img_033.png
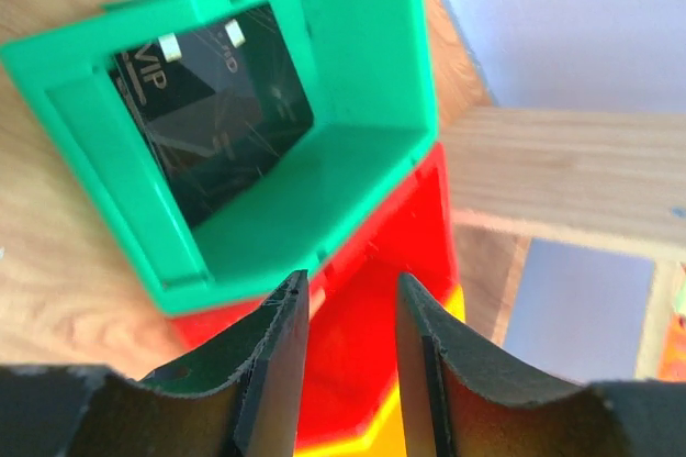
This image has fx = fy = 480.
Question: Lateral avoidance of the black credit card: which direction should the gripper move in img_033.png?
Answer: Right.

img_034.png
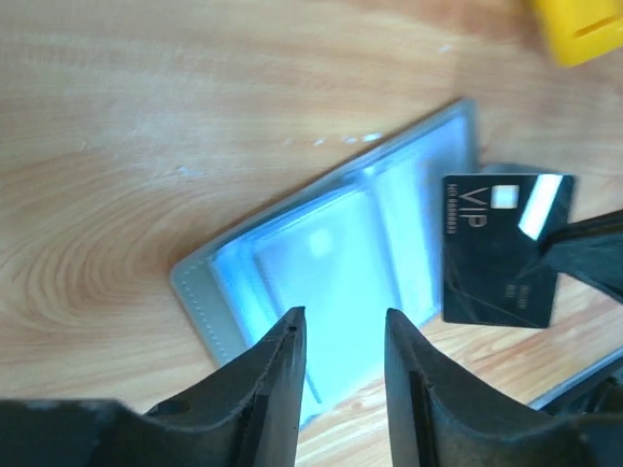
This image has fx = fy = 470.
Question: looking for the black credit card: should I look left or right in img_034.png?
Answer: Right.

